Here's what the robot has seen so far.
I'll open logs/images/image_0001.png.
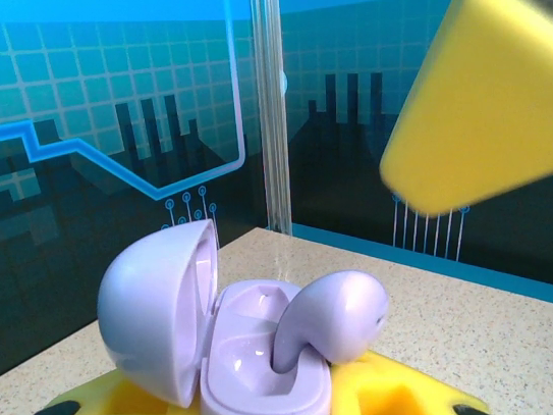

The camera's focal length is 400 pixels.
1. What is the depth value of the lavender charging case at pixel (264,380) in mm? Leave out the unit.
62
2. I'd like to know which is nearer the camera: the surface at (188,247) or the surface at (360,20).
surface at (188,247)
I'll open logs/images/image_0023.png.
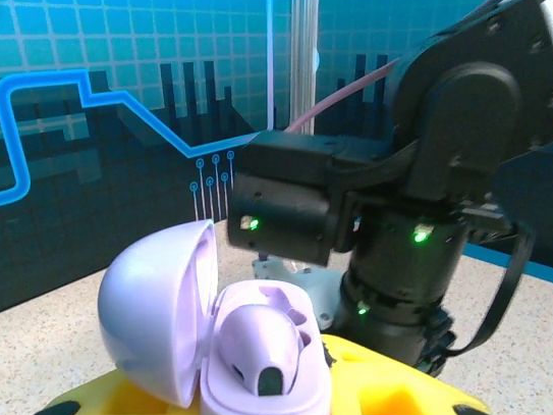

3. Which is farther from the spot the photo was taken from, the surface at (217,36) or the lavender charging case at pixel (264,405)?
surface at (217,36)
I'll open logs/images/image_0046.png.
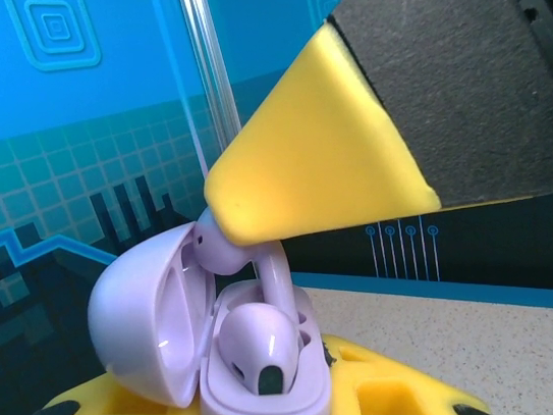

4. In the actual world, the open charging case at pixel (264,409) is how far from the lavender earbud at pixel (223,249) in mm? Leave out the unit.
33
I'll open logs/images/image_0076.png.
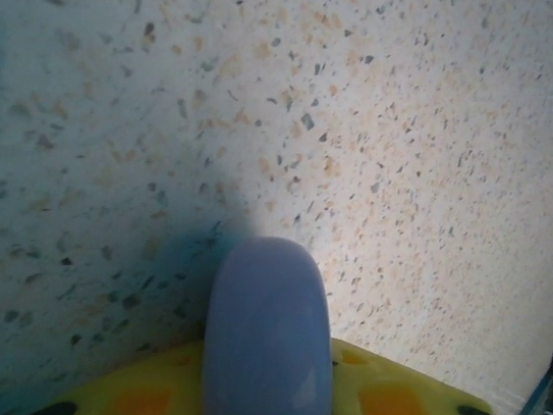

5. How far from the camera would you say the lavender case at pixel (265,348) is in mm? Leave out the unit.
54
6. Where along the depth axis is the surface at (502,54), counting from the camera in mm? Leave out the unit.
173
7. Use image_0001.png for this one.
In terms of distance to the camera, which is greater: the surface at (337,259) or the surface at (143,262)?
surface at (337,259)
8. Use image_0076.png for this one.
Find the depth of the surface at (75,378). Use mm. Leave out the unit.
72
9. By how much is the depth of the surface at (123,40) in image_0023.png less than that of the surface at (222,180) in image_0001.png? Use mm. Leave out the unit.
188
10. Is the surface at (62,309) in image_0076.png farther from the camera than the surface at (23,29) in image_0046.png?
No
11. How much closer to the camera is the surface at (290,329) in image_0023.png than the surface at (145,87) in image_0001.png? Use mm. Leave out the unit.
522
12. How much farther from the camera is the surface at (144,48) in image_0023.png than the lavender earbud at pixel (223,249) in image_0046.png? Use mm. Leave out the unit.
502
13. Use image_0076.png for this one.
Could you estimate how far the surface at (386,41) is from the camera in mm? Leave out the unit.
115
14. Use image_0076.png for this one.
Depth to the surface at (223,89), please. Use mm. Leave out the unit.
81
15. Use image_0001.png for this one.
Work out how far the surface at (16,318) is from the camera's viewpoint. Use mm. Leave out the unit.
485
